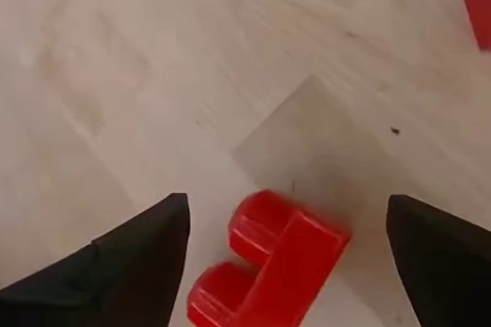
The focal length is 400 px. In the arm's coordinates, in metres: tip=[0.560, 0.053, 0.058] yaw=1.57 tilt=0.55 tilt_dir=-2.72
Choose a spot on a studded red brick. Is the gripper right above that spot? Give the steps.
Studded red brick: pixel (267, 275)
Spot straight below the gripper: (306, 212)
Offset right in the image: about -0.013 m
Offset up in the image: about -0.021 m
Image right, in the arm's axes = (cos(yaw), sin(yaw)) = (cos(1.57), sin(1.57)) = (0.001, 1.000)
Image up, in the arm's axes = (-sin(yaw), cos(yaw)) = (-1.000, 0.001)
Move = offset right * image right + offset up * image up = -0.013 * (0.001, 1.000) + (-0.021) * (-1.000, 0.001) = (0.021, -0.013) m
Goal = tip + move = (0.560, 0.053) + (0.021, -0.013) = (0.581, 0.040) m
Distance to move = sqrt(0.021^2 + (-0.013)^2) = 0.025 m
Lined up (within 0.02 m)? 0.025 >= 0.02, so no
